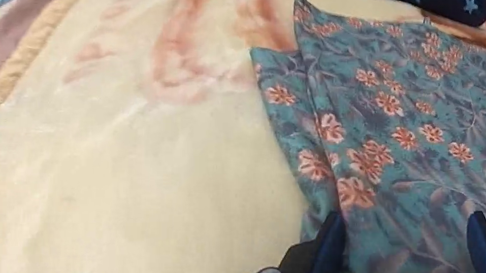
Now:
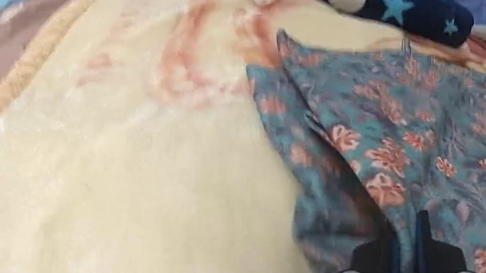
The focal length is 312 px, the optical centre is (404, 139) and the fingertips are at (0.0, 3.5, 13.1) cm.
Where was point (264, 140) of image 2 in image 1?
[267, 134]
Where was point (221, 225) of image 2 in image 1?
[216, 231]
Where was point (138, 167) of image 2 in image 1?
[126, 171]
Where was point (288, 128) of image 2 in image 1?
[299, 123]
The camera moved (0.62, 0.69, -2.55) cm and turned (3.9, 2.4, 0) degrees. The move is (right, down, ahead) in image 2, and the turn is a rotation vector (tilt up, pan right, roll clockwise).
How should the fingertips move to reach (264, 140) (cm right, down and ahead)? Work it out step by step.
Same point in image 1: (267, 134)
Lens distortion: noticeable, but triangulation still works here
Corrected for the turn = (267, 134) rotated by (-3.9, -2.4, 0) degrees = (251, 155)
Shift in y = 155 − 140 = 15 px
Pixels from centre = 155 − 139 = 16 px
Depth = (focal length × move down − pixels from centre × move ahead) ÷ shift = (312 × 0.69 − 16 × (-2.55)) ÷ 15 = (215.28 − (-40.8)) ÷ 15 = 256.08 ÷ 15 = 17.1 cm
Right of the camera ≈ -8.2 cm
Down from the camera ≈ 0.1 cm
Offset = (right, down, depth) − fingertips = (-8.2, 0.1, 17.1) − (0.0, 3.5, 13.1) = (-8.2, -3.4, 4.0) cm
Would the fingertips close on that exact spot? no
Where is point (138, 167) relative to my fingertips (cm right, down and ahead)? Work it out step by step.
Same point in image 1: (126, 171)
Lens distortion: too large to triangulate
Depth ≈ 12.3 cm
Right of the camera ≈ -14.5 cm
Down from the camera ≈ 1.5 cm
Offset = (right, down, depth) − fingertips = (-14.5, 1.5, 12.3) − (0.0, 3.5, 13.1) = (-14.5, -2.0, -0.8) cm
Would the fingertips close on that exact spot? no
